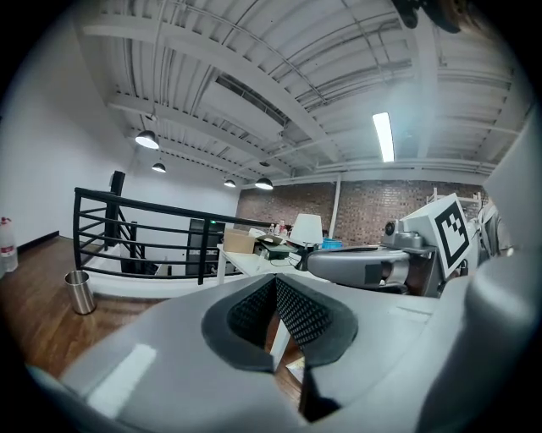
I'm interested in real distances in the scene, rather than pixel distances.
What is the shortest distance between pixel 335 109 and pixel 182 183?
20.937 ft

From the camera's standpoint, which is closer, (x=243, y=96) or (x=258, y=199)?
(x=243, y=96)

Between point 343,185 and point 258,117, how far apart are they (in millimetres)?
2677

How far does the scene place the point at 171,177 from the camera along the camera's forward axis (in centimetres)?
488.5

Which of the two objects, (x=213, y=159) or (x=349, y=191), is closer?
(x=349, y=191)

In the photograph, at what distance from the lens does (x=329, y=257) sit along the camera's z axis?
0.121 meters

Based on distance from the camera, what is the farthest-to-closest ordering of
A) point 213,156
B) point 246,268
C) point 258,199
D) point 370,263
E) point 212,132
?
point 258,199
point 213,156
point 212,132
point 246,268
point 370,263

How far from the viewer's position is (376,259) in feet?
0.330

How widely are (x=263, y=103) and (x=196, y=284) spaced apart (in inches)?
112.09

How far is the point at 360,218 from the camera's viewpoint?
2744 millimetres

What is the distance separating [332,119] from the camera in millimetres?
1916

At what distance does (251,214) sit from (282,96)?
5.203 meters

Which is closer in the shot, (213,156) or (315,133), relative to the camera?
(315,133)

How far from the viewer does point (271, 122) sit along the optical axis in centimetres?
195.0

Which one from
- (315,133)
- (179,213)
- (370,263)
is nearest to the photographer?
(370,263)

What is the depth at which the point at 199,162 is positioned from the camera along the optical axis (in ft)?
18.338

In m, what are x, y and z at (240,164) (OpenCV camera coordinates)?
(-1.284, -2.074, 5.159)

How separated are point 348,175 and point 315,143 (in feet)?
5.168

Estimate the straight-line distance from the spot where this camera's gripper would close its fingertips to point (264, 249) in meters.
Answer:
0.858

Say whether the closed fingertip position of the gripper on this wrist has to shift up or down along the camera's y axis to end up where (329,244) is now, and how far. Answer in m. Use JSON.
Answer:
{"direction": "down", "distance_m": 0.327}

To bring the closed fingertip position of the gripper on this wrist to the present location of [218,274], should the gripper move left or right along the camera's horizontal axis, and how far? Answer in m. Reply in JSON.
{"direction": "left", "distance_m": 0.464}

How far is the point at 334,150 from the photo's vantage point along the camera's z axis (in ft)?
8.720

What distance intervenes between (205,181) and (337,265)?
6954 millimetres

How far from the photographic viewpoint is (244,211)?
267.34 inches

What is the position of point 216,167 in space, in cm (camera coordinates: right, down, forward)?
(-279.7, -232.0, 604.1)

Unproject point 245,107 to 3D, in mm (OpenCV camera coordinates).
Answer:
(-412, -1674, 1668)

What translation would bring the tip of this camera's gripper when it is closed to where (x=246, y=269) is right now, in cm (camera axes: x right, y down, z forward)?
(-15.1, 26.7, 57.6)
